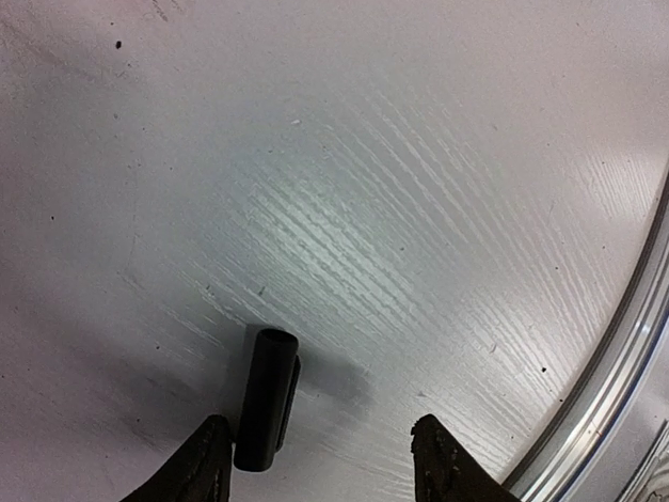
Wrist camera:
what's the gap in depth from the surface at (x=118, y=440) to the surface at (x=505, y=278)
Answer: I'd say 4.2 cm.
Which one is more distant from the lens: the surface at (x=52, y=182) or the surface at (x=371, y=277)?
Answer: Probably the surface at (x=371, y=277).
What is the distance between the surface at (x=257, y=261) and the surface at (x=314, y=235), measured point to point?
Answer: 1.6 cm
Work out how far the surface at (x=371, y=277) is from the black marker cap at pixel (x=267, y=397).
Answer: Close to 4.4 cm.
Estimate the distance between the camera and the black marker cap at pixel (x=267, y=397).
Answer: It's about 8.8 cm away.
